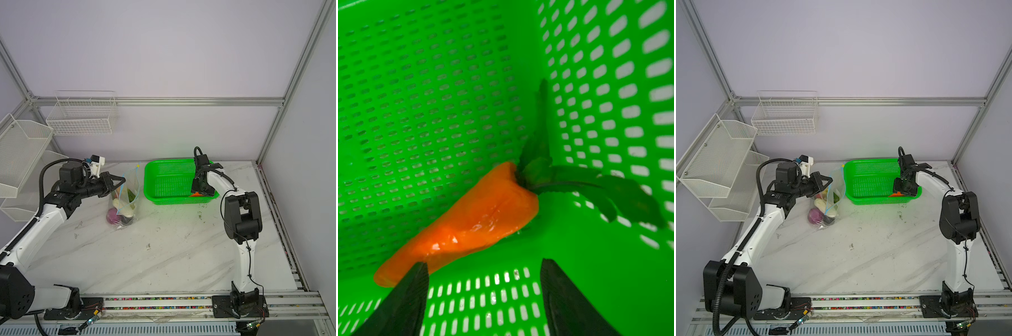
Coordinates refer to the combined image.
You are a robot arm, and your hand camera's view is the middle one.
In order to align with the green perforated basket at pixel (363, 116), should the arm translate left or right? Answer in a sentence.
To line up with the green perforated basket at pixel (363, 116), the gripper must shift left.
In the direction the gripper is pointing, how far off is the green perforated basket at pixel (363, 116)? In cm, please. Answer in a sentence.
In the gripper's forward direction, the gap from the tips to the green perforated basket at pixel (363, 116) measures 8.6 cm.
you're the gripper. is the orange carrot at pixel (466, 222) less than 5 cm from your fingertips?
Yep.
